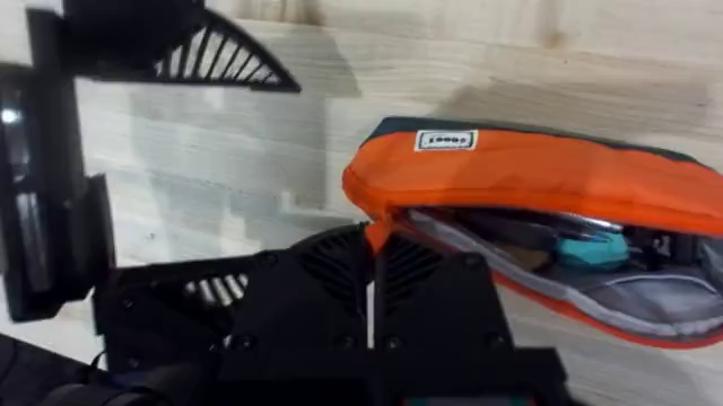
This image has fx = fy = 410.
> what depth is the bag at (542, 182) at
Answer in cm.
20.2 cm
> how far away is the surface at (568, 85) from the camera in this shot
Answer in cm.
27.4 cm
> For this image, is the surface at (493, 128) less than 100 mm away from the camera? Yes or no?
No
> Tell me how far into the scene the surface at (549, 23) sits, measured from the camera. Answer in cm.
27.1 cm
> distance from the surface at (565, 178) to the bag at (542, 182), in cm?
1.1 cm
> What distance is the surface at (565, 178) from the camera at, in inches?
7.9 in
